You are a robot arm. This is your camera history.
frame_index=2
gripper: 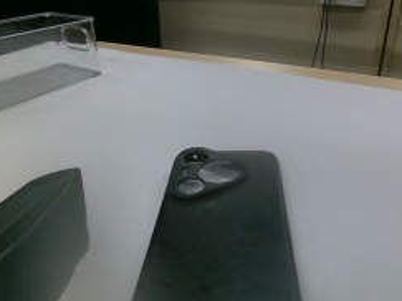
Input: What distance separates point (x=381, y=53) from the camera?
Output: Point (x=381, y=53) sits about 138.7 cm away.
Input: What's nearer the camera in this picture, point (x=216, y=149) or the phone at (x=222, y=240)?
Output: The phone at (x=222, y=240) is in front.
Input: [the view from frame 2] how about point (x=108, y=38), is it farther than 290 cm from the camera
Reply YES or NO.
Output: NO.
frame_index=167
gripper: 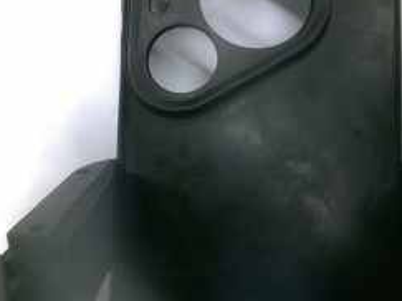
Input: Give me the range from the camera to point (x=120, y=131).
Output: 8.4 cm or so.
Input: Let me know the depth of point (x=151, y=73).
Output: About 8.8 cm.
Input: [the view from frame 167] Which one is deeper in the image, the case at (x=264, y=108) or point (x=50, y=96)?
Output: The farther one is point (x=50, y=96).
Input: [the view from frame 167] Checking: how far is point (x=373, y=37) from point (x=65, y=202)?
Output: That's roughly 7.5 cm.
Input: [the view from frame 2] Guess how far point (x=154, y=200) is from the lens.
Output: Roughly 24.6 cm.
